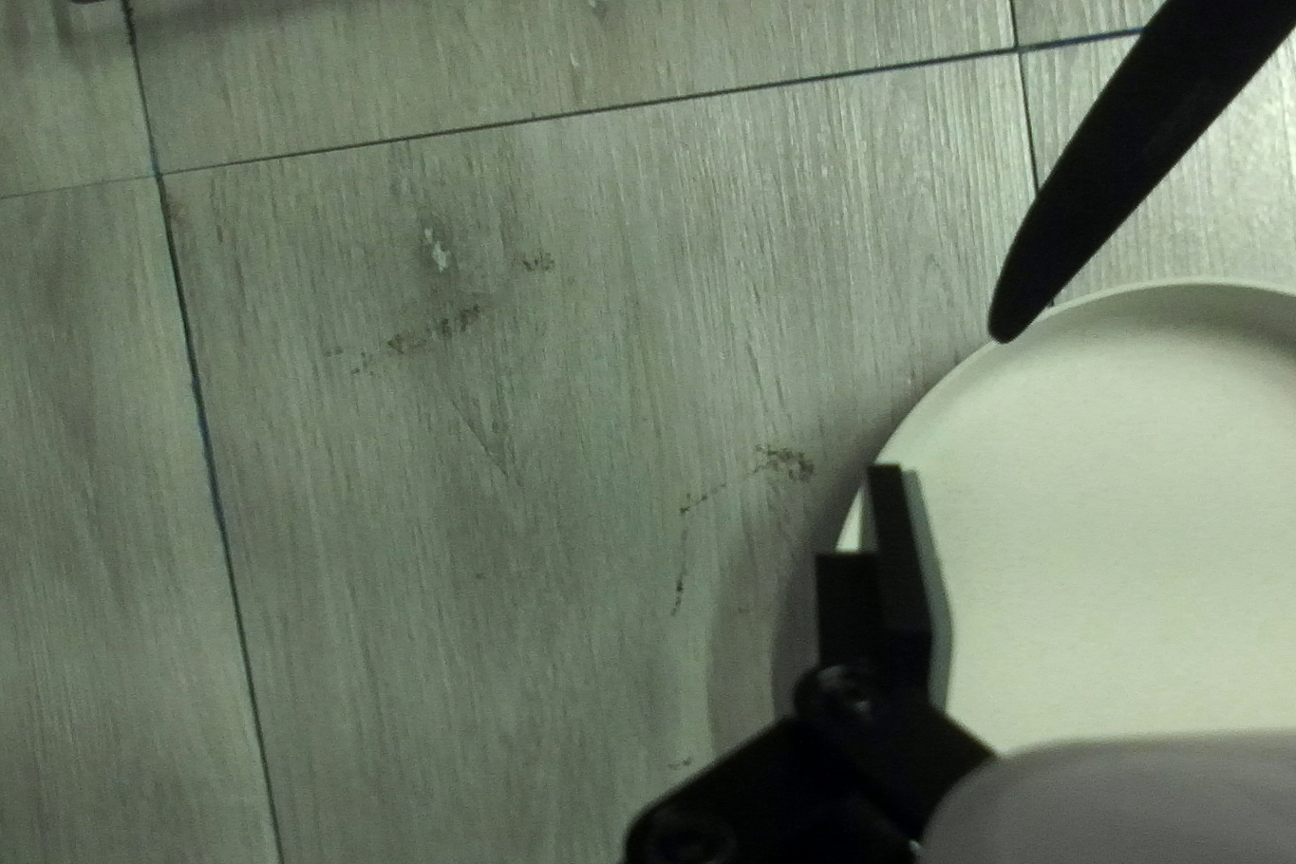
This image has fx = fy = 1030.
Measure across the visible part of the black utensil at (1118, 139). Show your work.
Actual size ≈ 1.9 cm
Edges: (1088, 113), (1162, 177)
Size in pixels = √((1162 - 1088)² + (177 - 113)²) = 98 px
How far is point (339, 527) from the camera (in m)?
0.380
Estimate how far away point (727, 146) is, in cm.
36.8
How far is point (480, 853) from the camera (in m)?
0.389
